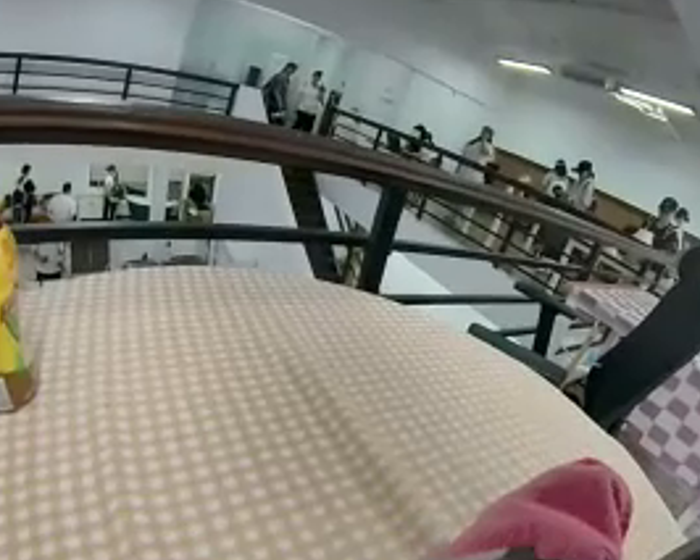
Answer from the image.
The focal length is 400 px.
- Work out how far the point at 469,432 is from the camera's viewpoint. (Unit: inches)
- Its depth is about 17.9 in.
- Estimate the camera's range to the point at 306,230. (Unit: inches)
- It's 42.5 in away.
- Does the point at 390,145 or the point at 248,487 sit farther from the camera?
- The more distant is the point at 390,145.
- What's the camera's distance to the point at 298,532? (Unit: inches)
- Around 12.1 in.
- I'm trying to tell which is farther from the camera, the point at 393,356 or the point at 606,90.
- I'd go with the point at 606,90.
